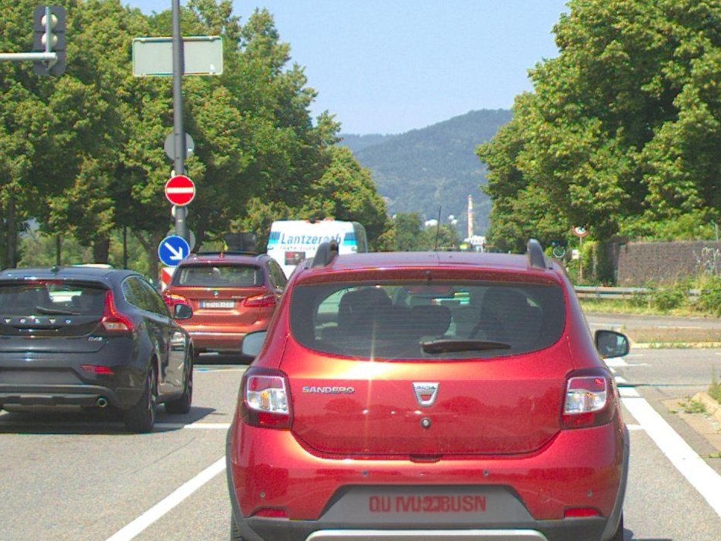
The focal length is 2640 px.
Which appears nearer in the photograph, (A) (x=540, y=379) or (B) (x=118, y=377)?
(A) (x=540, y=379)

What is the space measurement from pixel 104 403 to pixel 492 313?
11.5 metres

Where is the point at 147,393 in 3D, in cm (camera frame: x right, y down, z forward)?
(-176, 101, 2198)

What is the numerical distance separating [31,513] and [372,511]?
5.83 metres

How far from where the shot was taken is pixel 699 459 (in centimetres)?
1992

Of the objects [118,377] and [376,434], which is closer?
[376,434]

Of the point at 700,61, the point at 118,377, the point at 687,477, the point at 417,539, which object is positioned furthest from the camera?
the point at 700,61

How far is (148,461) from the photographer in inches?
773

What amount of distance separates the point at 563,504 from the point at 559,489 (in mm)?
62

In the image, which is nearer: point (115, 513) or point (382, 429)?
point (382, 429)

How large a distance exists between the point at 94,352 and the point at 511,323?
37.7 ft

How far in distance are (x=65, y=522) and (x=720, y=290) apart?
2021 inches

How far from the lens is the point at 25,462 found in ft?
63.1

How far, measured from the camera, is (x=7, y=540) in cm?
1418

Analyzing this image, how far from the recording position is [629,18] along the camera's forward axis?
7807cm

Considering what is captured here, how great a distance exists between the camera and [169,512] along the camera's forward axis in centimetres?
1561

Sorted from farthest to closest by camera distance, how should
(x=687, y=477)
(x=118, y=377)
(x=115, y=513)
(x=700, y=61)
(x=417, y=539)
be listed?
(x=700, y=61) > (x=118, y=377) > (x=687, y=477) > (x=115, y=513) > (x=417, y=539)

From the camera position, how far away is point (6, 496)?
1679 cm

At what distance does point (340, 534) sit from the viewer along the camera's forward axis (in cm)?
1063

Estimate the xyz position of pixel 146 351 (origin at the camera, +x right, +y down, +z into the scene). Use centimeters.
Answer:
(-179, 67, 2217)

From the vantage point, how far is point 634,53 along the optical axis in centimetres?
7738

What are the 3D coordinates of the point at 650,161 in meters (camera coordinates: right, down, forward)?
(8.73, -3.27, 78.99)

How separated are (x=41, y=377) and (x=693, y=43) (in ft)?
191
